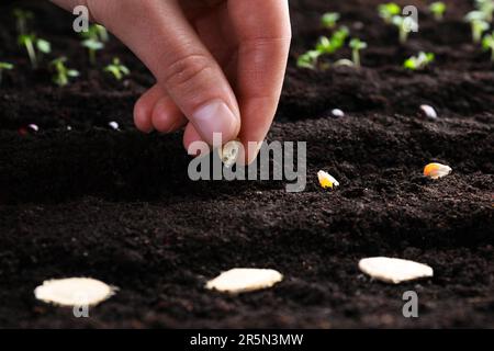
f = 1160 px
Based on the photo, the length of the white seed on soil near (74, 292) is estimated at 2 cm.
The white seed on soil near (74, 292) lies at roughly 29 cm from the camera.
